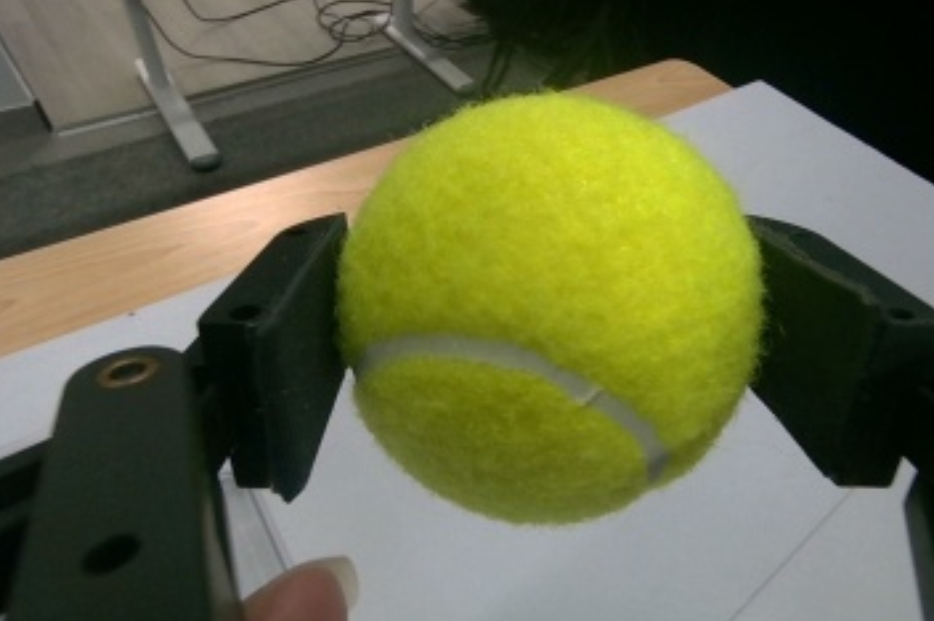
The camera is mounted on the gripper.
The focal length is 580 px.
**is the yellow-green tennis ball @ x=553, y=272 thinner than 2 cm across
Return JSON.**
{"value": false}

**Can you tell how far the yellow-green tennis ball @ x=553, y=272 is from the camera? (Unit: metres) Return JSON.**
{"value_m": 0.060}

